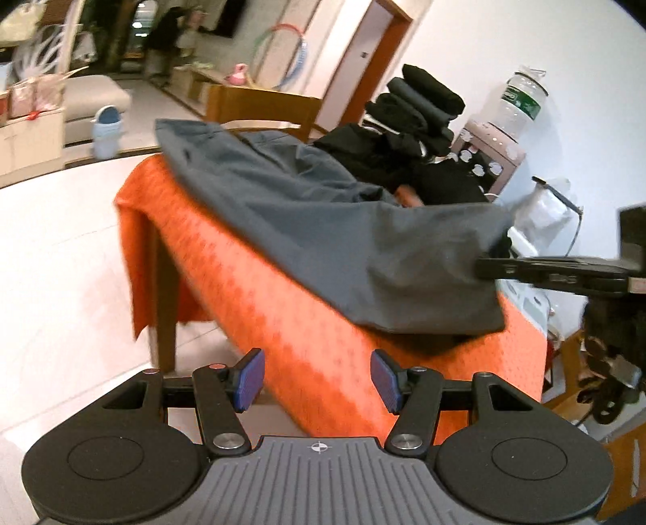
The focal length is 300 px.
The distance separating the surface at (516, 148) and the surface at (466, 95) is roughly 431 mm.
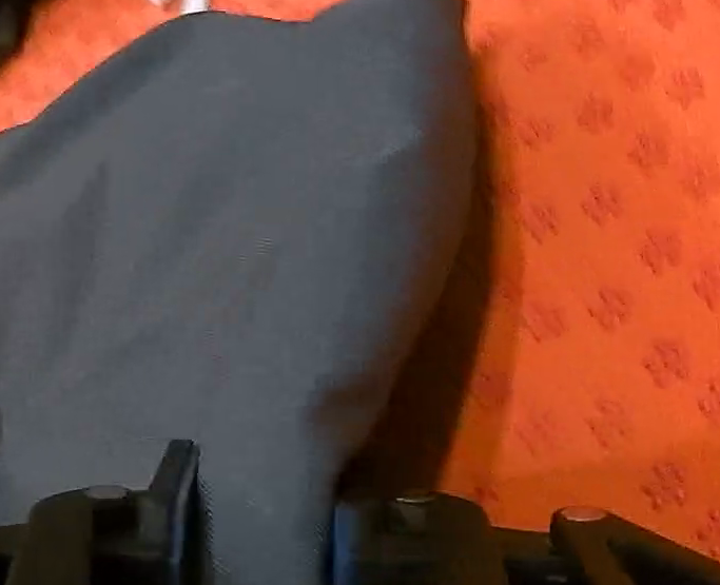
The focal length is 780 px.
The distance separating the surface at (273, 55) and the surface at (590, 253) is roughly 96 mm.
